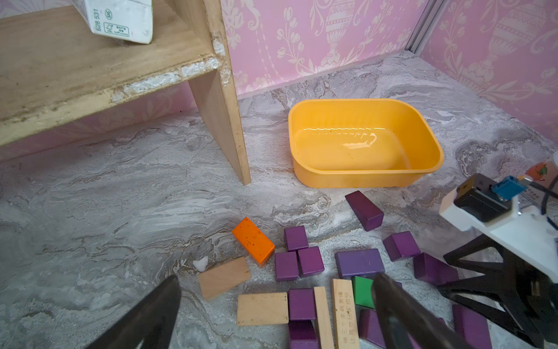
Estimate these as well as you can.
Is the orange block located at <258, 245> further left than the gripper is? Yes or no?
yes
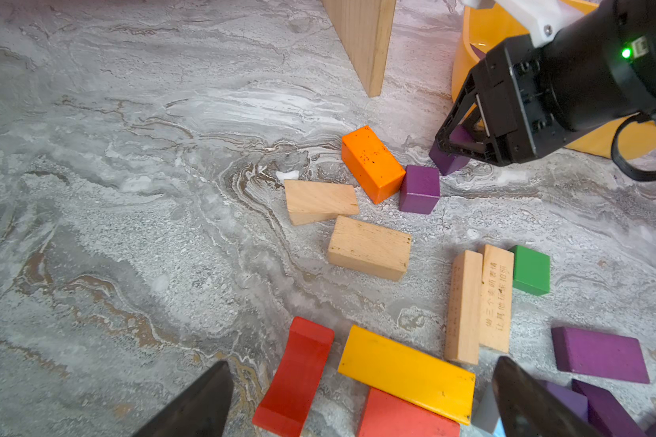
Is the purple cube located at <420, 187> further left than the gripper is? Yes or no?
no
